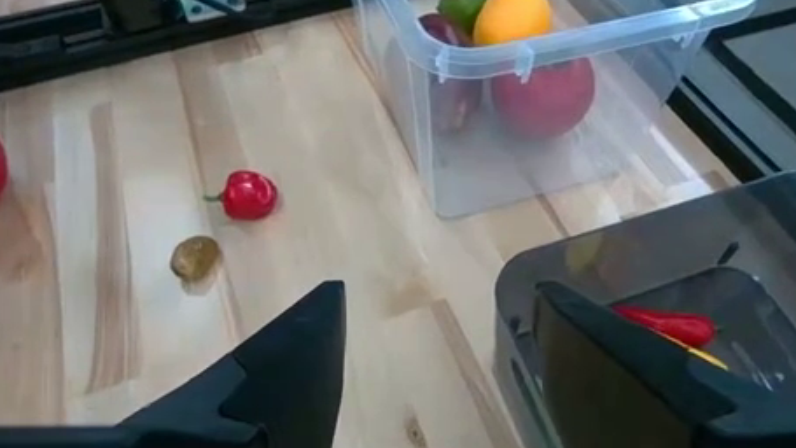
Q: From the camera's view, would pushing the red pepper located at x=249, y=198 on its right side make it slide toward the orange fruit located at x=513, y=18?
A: no
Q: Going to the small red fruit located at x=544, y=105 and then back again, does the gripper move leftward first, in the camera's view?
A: no
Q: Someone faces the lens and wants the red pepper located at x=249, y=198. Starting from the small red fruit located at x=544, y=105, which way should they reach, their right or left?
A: right
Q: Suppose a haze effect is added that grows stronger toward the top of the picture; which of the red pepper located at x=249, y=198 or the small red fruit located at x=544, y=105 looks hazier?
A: the small red fruit
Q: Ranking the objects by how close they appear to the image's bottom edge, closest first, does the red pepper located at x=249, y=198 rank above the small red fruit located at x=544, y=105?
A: yes
